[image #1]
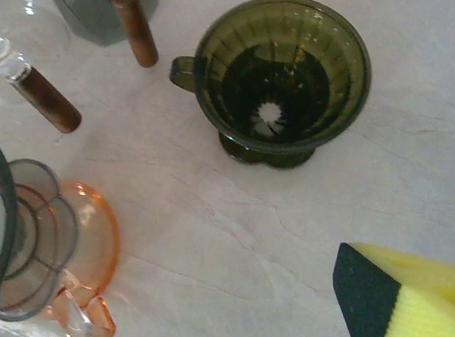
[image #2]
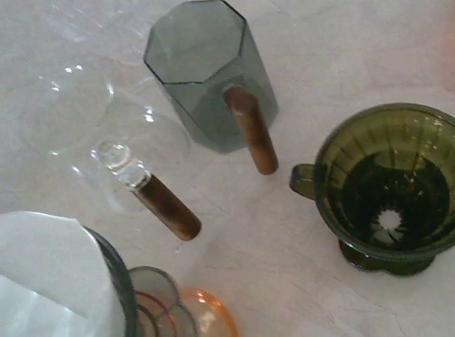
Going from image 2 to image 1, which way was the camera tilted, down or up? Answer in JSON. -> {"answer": "down"}
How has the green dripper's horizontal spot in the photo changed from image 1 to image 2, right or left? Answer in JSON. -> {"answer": "right"}
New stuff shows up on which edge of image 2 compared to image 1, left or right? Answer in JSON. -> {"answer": "left"}
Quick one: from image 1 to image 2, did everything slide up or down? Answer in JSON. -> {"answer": "down"}
